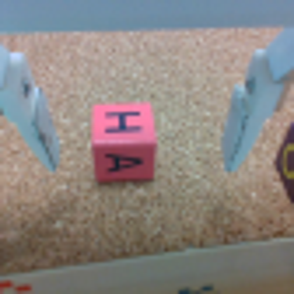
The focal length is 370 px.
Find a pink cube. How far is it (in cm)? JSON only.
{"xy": [124, 138], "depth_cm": 20.4}
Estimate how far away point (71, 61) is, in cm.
30.5
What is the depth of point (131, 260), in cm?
19.8
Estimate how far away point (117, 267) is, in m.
0.202
